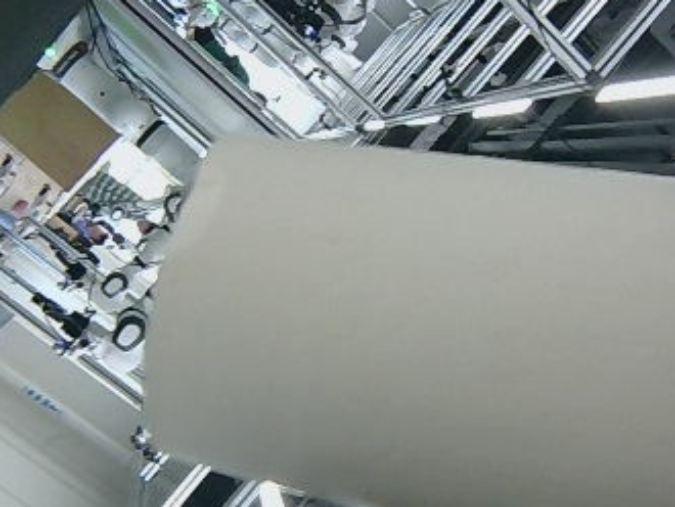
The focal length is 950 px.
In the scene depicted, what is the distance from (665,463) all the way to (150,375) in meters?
0.072

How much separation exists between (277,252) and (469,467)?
0.039 meters

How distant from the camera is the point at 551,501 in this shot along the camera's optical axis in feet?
0.392

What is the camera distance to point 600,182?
129mm

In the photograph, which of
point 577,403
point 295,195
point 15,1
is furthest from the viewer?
point 15,1

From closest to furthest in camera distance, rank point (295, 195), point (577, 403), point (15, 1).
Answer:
1. point (577, 403)
2. point (295, 195)
3. point (15, 1)

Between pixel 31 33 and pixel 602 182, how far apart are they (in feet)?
1.870

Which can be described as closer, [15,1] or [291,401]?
[291,401]

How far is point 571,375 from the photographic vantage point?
11.6cm

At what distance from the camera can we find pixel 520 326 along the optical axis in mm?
119

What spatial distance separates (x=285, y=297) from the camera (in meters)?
0.128

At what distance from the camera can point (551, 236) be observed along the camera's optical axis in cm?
12.3

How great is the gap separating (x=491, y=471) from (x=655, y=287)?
3.2 centimetres

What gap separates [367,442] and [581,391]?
30 mm

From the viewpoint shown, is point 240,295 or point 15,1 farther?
point 15,1

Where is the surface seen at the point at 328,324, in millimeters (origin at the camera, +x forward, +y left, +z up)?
(126, 1, -9)

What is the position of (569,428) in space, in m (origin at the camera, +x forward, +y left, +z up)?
(0.116, -0.029, -0.022)

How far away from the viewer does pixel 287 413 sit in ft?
0.426

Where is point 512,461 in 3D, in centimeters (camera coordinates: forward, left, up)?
(11.9, -2.2, -2.7)

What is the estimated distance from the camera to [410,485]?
12.8cm

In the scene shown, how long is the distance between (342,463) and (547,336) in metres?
0.034

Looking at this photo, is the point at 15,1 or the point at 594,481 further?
the point at 15,1

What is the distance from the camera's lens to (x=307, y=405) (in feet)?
0.421
